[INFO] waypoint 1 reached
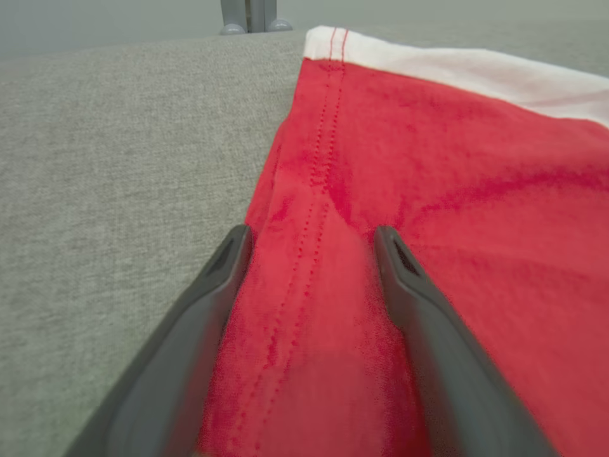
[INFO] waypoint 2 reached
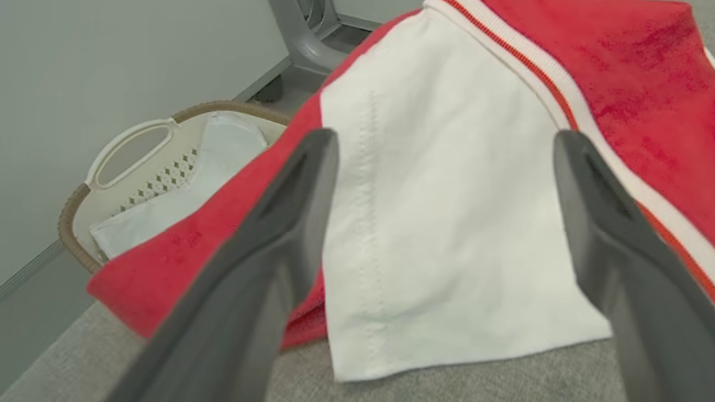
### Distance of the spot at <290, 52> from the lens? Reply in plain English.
I'd estimate 848 millimeters.

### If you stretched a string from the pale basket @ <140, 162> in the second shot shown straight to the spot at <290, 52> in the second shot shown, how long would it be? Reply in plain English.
About 303 millimeters.

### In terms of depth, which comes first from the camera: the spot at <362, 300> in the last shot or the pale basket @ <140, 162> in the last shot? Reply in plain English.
The nearer one is the spot at <362, 300> in the last shot.

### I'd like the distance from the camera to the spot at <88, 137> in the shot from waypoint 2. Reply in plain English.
I'd estimate 634 millimeters.

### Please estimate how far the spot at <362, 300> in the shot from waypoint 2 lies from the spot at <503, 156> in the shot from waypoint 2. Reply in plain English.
About 67 millimeters.

